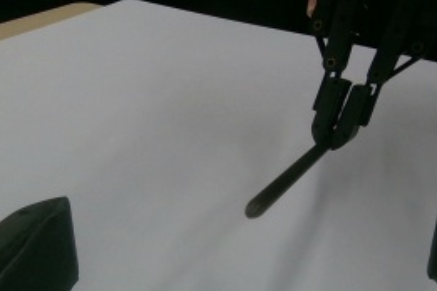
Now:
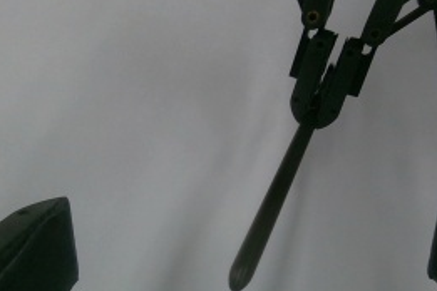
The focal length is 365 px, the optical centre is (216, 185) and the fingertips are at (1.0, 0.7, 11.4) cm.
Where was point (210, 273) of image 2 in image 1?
[223, 278]
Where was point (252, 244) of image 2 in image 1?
[270, 193]
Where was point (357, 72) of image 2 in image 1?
[365, 106]
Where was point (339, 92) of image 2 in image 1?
[350, 120]
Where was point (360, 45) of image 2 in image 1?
[367, 85]
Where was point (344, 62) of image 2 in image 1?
[353, 96]
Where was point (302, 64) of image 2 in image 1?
[321, 98]
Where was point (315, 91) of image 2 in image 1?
[331, 119]
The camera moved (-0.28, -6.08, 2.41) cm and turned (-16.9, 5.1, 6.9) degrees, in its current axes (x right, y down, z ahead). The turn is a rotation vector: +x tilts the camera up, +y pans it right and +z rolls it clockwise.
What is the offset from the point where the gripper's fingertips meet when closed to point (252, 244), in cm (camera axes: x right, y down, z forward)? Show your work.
Match in image 1: (270, 193)
Lens distortion: small
Without the rotation = (270, 193) rotated by (16.9, -5.1, -6.9) degrees = (232, 79)
Shift in y = 79 - 244 = -165 px
Pixels from centre = 79 - 185 = -106 px
Depth = (focal length * move down - pixels from centre * move ahead) / shift = (365 * (-6.08) - (-106) * 2.41) / (-165) = (-2219.2 - (-255.46)) / (-165) = -1963.74 / (-165) = 11.9 cm
Right of the camera = (x - centre x) * depth / focal length = (252 - 216) * 11.9 / 365 = 1.2 cm
Down from the camera = (y - centre y) * depth / focal length = (244 - 185) * 11.9 / 365 = 1.9 cm
Offset = (right, down, depth) - fingertips = (1.2, 1.9, 11.9) - (1.0, 0.7, 11.4) = (0.2, 1.2, 0.5) cm
Between the fingers? maybe
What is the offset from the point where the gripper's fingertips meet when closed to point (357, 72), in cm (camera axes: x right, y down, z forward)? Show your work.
Match in image 1: (365, 106)
Lens distortion: small
Without the rotation = (365, 106) rotated by (16.9, -5.1, -6.9) degrees = (326, -31)
Shift in y = -31 - 72 = -103 px
Pixels from centre = -31 - 185 = -216 px
Depth = (focal length * move down - pixels from centre * move ahead) / shift = (365 * (-6.08) - (-216) * 2.41) / (-103) = (-2219.2 - (-520.56)) / (-103) = -1698.64 / (-103) = 16.5 cm
Right of the camera = (x - centre x) * depth / focal length = (357 - 216) * 16.5 / 365 = 6.4 cm
Down from the camera = (y - centre y) * depth / focal length = (72 - 185) * 16.5 / 365 = -5.1 cm
Offset = (right, down, depth) - fingertips = (6.4, -5.1, 16.5) - (1.0, 0.7, 11.4) = (5.4, -5.8, 5.1) cm
Between the fingers? no
